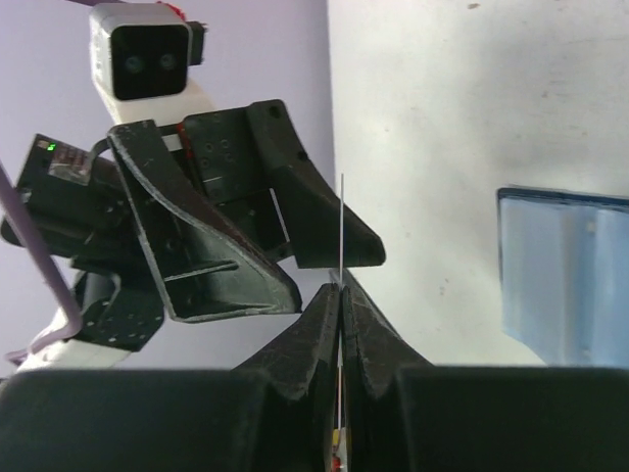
Work out how far the surface at (627, 147) is from the camera's viewpoint. I need it in cm. Round it. Digits only.

20

Tell me the distance from the viewpoint to the surface at (583, 364). I need it in cm. Round it. Digits only.

23

Determine whether the surface at (116, 84) is located at a distance greater than 12 cm from the camera. Return a boolean.

True

Is the surface at (591, 116) less than 30 cm from the camera? Return a boolean.

True

depth of the surface at (179, 288)
I need it in cm. Round it. Digits only.

22

